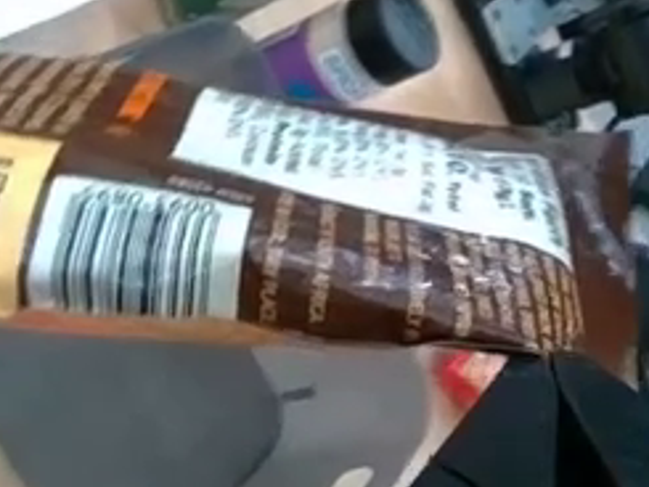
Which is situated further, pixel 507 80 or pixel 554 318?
pixel 507 80

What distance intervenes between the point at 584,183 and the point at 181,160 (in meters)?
0.061

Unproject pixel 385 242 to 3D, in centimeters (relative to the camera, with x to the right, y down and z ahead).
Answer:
(0.9, 0.0, 12.0)

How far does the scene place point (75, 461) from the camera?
1.102 feet

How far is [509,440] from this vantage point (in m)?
0.077

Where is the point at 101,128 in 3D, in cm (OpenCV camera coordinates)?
(-3.1, -1.6, 12.8)

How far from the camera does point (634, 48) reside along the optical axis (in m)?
0.637

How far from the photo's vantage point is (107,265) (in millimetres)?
118

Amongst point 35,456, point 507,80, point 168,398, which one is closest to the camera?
point 35,456

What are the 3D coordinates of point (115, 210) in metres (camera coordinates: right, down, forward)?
(-0.027, -0.004, 0.119)

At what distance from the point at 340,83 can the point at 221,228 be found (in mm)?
285

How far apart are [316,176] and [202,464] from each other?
10.84 inches

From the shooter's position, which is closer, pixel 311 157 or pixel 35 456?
pixel 311 157

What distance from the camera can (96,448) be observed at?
34.3cm

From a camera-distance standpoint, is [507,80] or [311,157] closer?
[311,157]

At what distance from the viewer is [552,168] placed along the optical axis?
134 mm

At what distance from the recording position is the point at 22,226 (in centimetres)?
11.9

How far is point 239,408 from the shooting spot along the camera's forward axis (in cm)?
39.8

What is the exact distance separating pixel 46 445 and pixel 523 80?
18.70 inches

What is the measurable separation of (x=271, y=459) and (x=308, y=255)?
30.2 centimetres

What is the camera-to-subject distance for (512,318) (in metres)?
0.115

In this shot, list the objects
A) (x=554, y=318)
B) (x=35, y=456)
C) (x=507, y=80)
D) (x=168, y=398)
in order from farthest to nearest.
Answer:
(x=507, y=80), (x=168, y=398), (x=35, y=456), (x=554, y=318)
